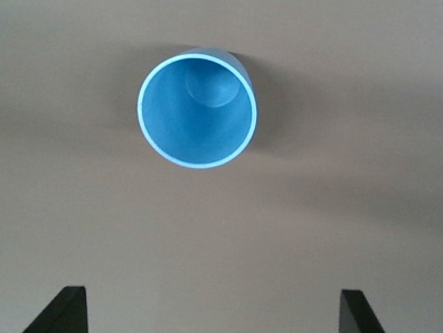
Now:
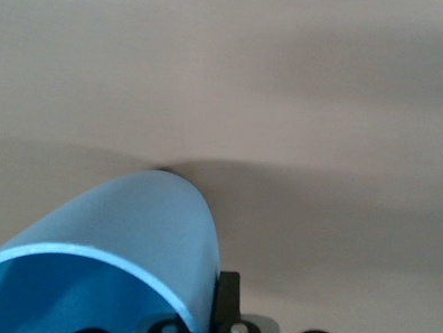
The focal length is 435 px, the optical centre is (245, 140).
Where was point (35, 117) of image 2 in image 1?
out of view
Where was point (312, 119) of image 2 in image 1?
[263, 10]
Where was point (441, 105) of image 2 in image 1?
[335, 7]
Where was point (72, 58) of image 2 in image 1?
out of view
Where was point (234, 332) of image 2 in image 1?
on the gripper
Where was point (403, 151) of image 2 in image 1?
[314, 34]
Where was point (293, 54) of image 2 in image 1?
out of view
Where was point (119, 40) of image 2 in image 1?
out of view
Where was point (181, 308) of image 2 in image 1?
moved
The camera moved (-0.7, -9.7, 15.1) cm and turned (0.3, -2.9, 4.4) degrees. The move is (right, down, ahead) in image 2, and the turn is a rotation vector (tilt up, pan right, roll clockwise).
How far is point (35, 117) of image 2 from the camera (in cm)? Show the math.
In image 1: out of view, so can't triangulate
Estimated depth ≈ 21.6 cm
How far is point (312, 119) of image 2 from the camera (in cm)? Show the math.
In image 1: (263, 10)
Lens distortion: small
With the camera's turn undone = (263, 10) rotated by (-0.3, 2.9, -4.4) degrees = (275, 10)
Parallax in y = 10 − 119 = -109 px
Pixels from centre = 10 − 140 = -130 px
Depth = (focal length × move down − pixels from centre × move ahead) / parallax = (435 × (-9.7) − (-130) × 15.1) / (-109) = (-4219.5 − (-1963)) / (-109) = -2256.5 / (-109) = 20.7 cm
